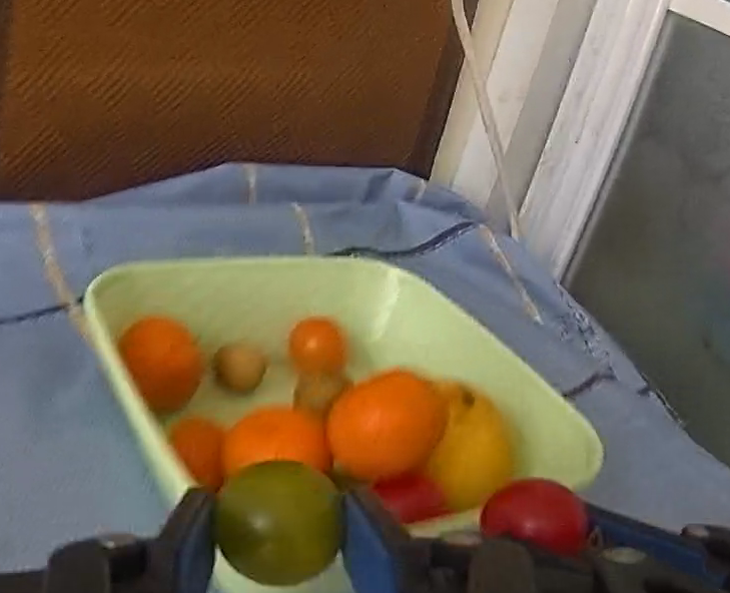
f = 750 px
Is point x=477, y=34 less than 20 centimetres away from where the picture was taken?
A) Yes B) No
B
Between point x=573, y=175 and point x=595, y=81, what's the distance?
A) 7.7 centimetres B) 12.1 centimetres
A
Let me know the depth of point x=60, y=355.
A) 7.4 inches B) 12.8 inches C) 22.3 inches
B
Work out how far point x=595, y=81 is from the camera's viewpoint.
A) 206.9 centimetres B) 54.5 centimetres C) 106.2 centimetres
B
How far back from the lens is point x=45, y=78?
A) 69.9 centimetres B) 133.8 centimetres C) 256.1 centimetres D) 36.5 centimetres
D
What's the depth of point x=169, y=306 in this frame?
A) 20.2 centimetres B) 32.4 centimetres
B
